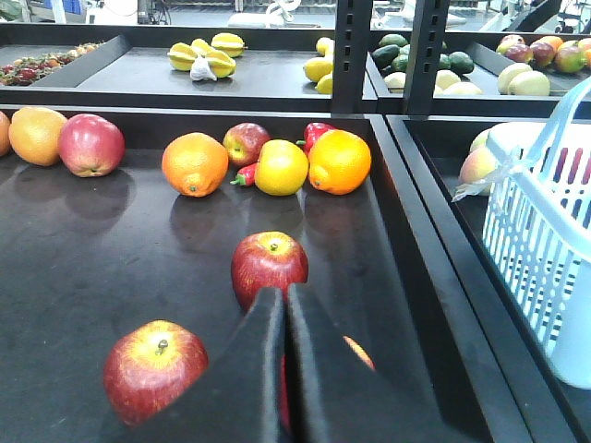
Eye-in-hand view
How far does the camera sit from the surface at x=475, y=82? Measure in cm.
About 121.9 centimeters from the camera.
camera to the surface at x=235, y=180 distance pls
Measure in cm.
Approximately 69.6 centimeters.
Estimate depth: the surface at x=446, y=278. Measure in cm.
Maybe 41.3 centimeters.
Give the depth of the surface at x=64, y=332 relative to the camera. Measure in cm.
About 44.1 centimeters.
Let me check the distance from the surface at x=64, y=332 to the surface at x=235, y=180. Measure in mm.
Close to 330 millimeters.
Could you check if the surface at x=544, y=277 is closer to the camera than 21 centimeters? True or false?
False
